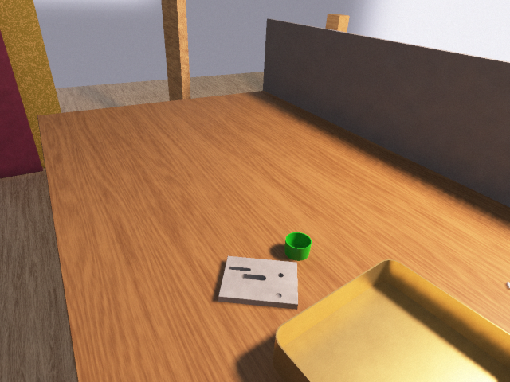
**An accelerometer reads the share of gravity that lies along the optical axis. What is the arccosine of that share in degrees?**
59

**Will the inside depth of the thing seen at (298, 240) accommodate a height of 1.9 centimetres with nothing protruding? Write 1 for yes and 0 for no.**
1

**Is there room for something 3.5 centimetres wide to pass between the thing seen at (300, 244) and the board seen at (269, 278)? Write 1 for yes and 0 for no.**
0

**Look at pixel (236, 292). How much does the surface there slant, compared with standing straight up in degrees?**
90

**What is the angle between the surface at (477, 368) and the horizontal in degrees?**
0

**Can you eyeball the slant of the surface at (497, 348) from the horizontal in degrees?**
90

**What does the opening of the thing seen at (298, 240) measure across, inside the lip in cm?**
5.4

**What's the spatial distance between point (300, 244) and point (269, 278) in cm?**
14.1

